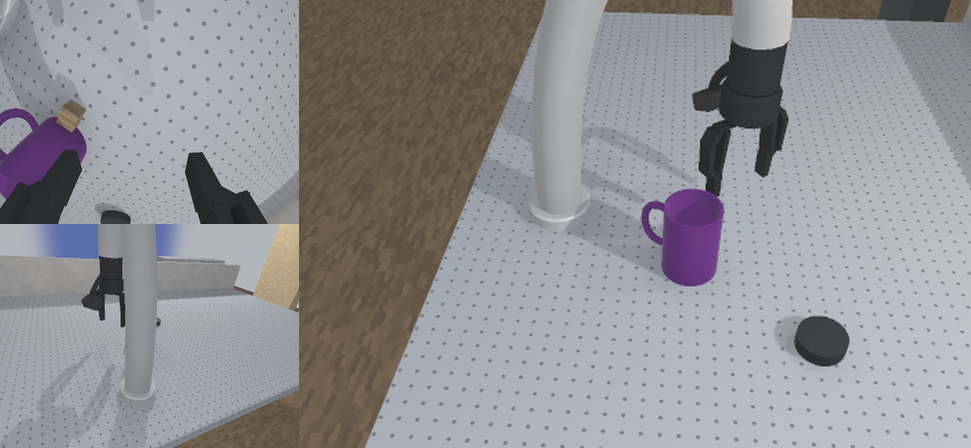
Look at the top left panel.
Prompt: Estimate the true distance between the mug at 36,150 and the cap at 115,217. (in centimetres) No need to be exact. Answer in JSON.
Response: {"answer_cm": 20}

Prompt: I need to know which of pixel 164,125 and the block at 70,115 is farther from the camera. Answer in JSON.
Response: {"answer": "pixel 164,125"}

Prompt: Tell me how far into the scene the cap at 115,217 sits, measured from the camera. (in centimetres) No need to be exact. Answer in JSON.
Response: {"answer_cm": 23}

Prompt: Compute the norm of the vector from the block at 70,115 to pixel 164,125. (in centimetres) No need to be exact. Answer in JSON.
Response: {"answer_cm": 10}

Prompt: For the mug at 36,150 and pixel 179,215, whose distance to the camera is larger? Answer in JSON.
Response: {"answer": "pixel 179,215"}

